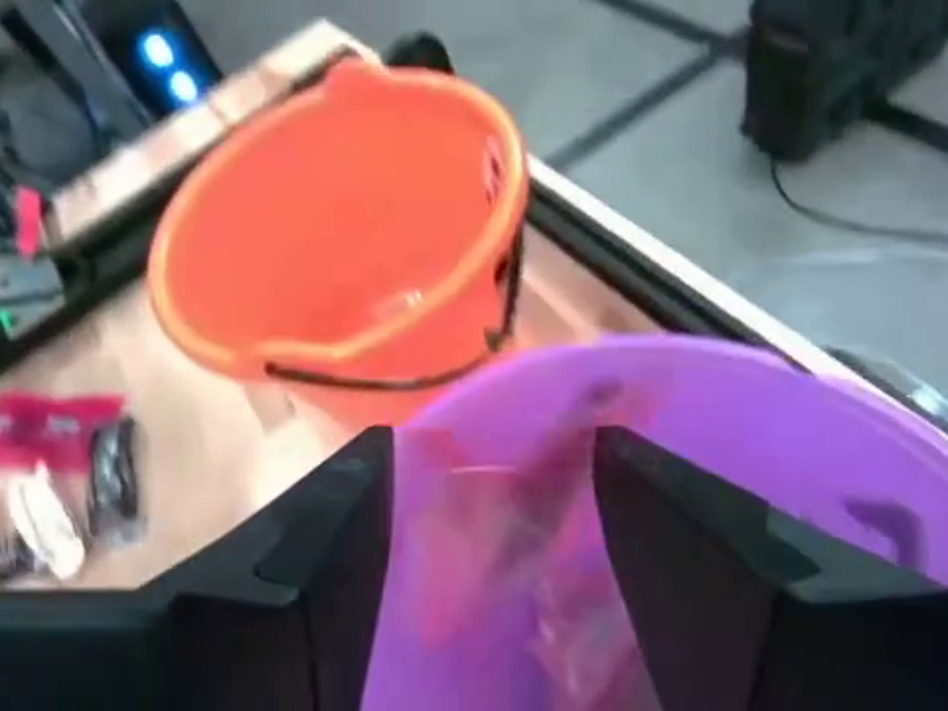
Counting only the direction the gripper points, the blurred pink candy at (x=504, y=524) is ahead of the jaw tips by 11.1 cm.
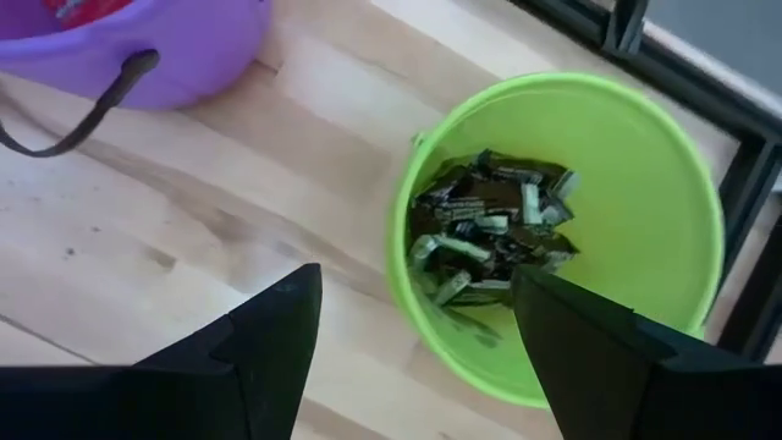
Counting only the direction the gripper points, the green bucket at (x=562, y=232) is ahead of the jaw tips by 15.5 cm.
